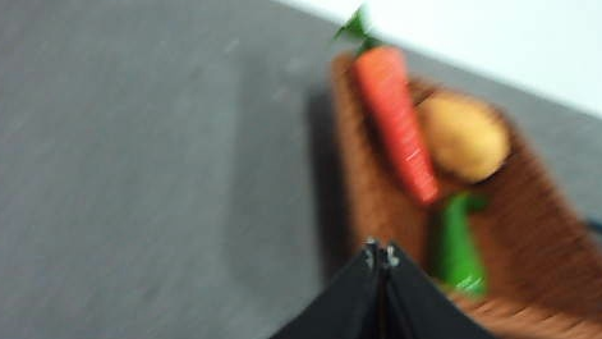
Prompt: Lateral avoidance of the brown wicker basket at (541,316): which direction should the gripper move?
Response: left

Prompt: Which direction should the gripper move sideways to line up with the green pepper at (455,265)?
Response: right

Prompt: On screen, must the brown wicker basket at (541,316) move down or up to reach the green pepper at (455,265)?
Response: up

